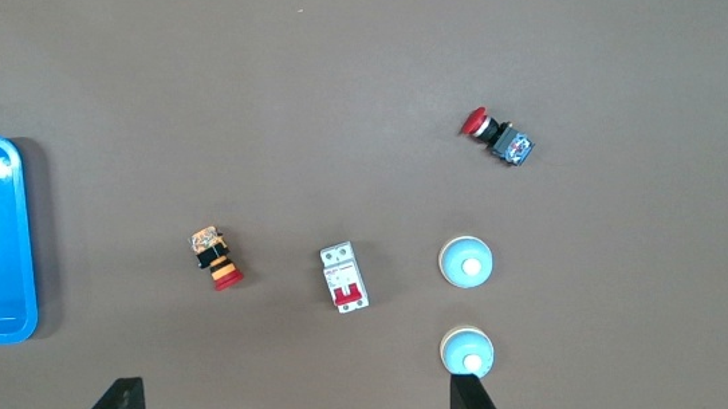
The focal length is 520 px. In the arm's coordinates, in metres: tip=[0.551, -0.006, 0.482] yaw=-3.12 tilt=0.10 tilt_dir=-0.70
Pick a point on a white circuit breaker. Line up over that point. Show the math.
White circuit breaker: at (342, 271)
Where the gripper would land: (350, 225)
Gap right in the picture ≈ -0.007 m
Gap up in the picture ≈ -0.045 m
Picture right, in the arm's axes = (cos(yaw), sin(yaw)) = (cos(-3.12), sin(-3.12)) = (-1.000, -0.022)
Picture up, in the arm's axes = (-sin(yaw), cos(yaw)) = (0.022, -1.000)
Move = gap right × picture right + gap up × picture up = -0.007 × (-1.000, -0.022) + (-0.045) × (0.022, -1.000) = (0.006, 0.045) m
Target = tip + move = (0.551, -0.006) + (0.006, 0.045) = (0.557, 0.039) m
Length of the move = √(0.006² + 0.045²) = 0.045 m
Lined up to begin with (within 0.02 m)? 0.045 ≥ 0.02, so no
